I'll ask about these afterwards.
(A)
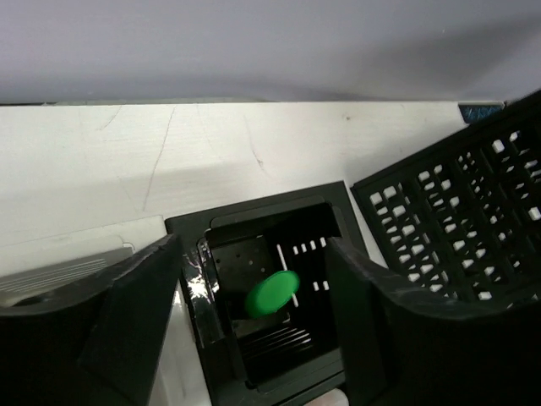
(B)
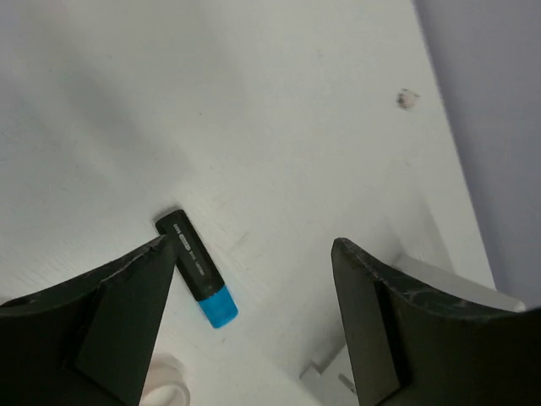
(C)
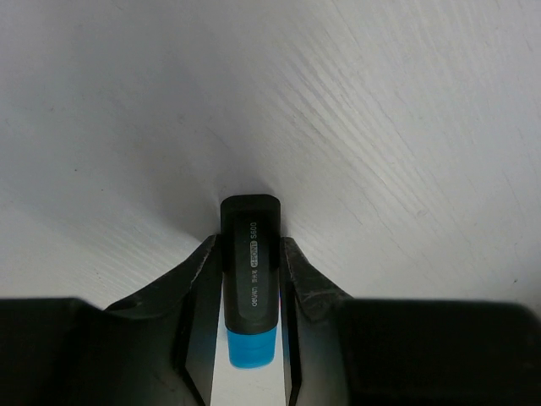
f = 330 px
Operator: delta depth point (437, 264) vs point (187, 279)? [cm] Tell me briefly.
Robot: Point (437, 264) is farther by 8 cm.
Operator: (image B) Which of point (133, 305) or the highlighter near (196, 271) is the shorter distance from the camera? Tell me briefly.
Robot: Should be point (133, 305).
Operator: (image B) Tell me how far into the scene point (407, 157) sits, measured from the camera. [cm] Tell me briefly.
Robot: Close to 36 cm.
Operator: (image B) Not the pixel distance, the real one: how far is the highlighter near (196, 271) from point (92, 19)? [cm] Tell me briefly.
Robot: ~18 cm
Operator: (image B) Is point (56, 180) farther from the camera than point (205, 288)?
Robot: no
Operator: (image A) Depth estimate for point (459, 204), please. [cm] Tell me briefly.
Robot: I'd estimate 26 cm.
